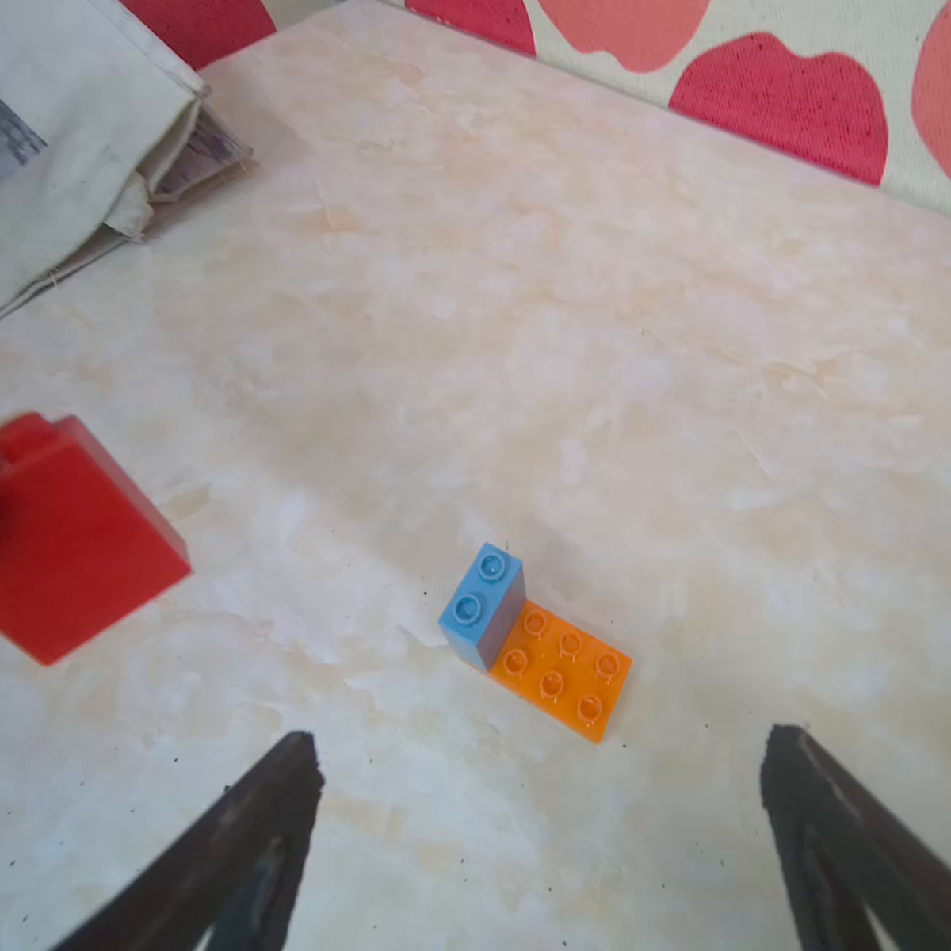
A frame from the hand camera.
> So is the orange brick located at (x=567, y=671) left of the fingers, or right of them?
I'd say right.
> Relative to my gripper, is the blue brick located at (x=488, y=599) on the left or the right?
My answer: left.
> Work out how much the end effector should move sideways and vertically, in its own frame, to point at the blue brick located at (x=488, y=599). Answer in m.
Go 0.018 m left and 0.037 m down.
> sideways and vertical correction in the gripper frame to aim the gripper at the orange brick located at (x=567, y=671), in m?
Shift 0.011 m right and 0.078 m down.
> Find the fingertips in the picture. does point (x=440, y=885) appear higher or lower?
Point (x=440, y=885) is lower in the picture.
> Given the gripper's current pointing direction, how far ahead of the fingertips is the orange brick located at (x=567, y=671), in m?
Something like 0.092 m.
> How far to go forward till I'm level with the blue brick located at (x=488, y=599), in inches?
3.3 in along the approach axis.
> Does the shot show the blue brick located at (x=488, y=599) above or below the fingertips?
In the shot, the blue brick located at (x=488, y=599) is above the fingertips.
